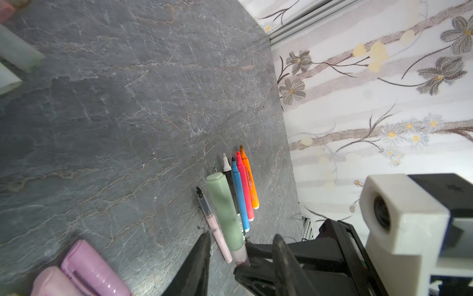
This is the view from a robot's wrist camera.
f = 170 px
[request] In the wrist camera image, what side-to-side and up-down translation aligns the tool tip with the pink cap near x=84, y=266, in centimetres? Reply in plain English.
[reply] To face the pink cap near x=84, y=266 head-on, the hand should translate 10.5 cm to the left and 3.0 cm down.
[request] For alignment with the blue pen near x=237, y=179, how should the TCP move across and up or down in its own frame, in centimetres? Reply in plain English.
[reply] The in-plane displacement from the gripper axis to the blue pen near x=237, y=179 amounts to 0.4 cm to the left and 8.0 cm down.
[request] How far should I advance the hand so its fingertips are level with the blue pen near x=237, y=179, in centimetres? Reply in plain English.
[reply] The along-axis distance from the fingertips to the blue pen near x=237, y=179 works out to 15.8 cm.
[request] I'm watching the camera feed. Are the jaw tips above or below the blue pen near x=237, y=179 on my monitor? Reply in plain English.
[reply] The jaw tips appear below the blue pen near x=237, y=179 in the photo.
